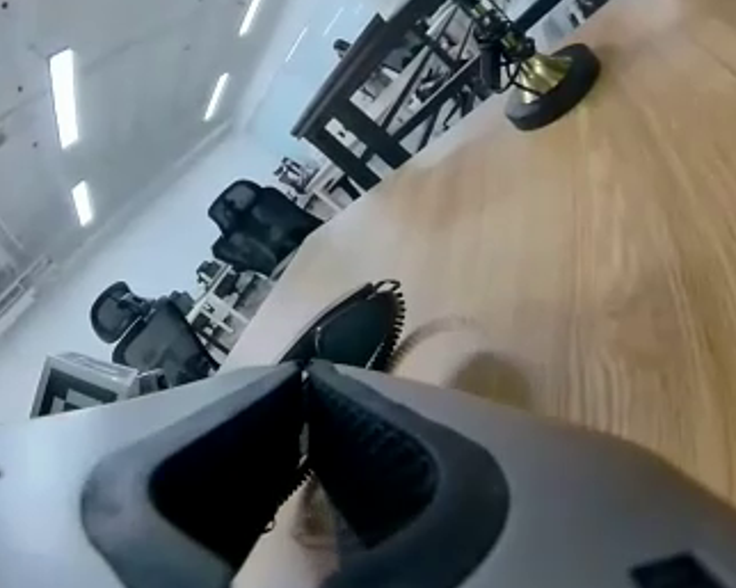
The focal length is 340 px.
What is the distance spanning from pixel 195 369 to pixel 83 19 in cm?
337.3

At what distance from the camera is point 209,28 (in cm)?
352.5

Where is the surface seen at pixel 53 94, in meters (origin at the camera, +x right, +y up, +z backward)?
(-2.454, 1.403, -1.710)

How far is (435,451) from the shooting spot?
0.077m

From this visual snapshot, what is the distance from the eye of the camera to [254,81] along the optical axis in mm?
4563

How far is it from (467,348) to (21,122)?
13.960 ft

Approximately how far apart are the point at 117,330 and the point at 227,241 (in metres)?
0.625

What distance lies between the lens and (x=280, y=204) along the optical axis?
1682mm

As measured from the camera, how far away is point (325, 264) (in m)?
0.718

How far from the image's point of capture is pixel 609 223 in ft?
0.717

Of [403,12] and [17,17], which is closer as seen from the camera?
[403,12]

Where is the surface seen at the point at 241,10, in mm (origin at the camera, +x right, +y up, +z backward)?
(-1806, 4116, -3718)

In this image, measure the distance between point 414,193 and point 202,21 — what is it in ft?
16.154

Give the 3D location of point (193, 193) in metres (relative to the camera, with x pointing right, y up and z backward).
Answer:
(-2.706, 1.463, -4.753)

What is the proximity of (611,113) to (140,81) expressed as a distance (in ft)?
16.230

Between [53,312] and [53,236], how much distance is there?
1153 millimetres

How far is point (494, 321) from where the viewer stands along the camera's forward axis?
0.869 ft

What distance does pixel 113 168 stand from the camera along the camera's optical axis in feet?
13.262

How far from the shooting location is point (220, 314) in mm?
4689

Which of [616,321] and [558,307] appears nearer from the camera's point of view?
[616,321]

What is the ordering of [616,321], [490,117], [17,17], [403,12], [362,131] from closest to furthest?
[616,321]
[490,117]
[403,12]
[362,131]
[17,17]

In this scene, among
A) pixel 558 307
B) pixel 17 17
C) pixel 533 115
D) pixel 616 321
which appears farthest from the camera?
pixel 17 17

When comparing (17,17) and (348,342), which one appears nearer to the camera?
(348,342)
